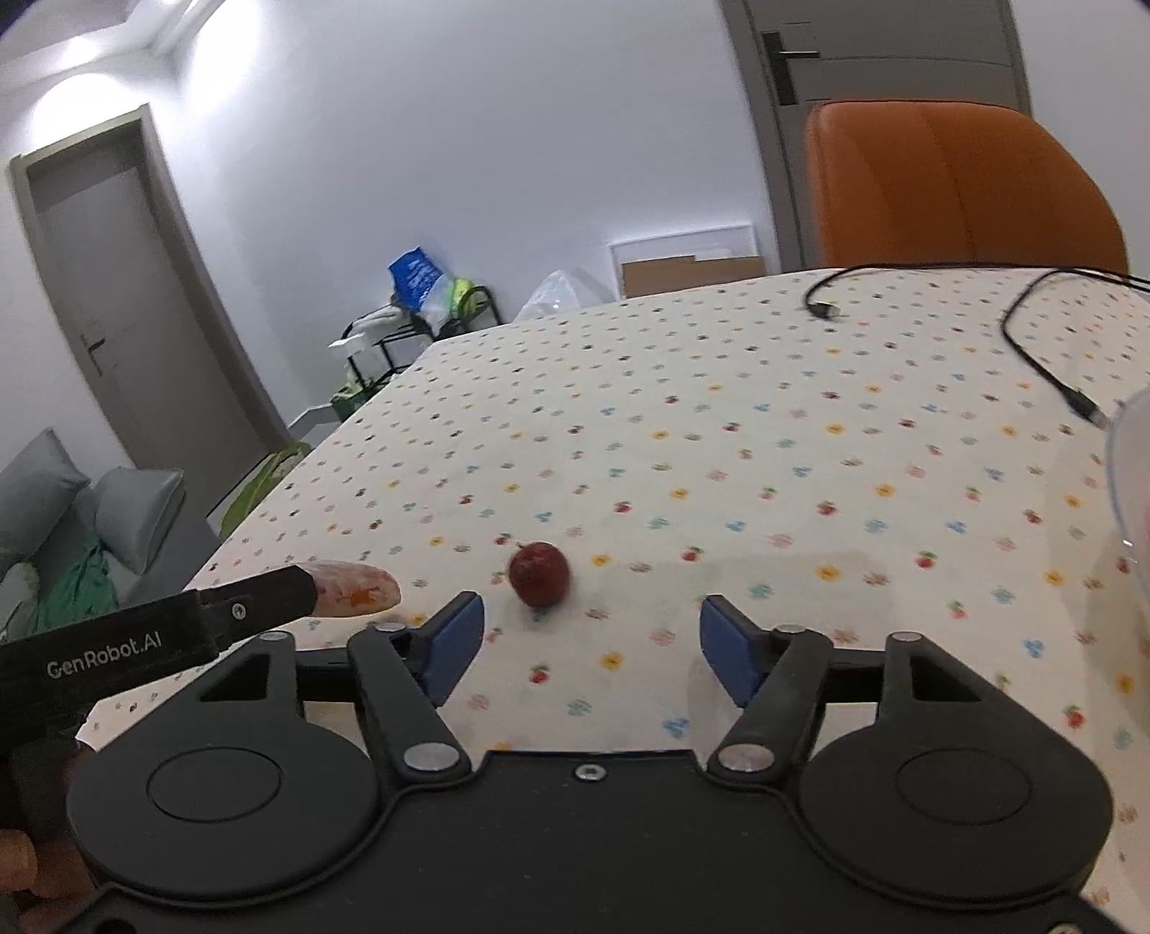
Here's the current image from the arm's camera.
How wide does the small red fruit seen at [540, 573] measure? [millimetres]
Approx. 23 mm
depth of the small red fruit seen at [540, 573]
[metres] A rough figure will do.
Approx. 0.19 m
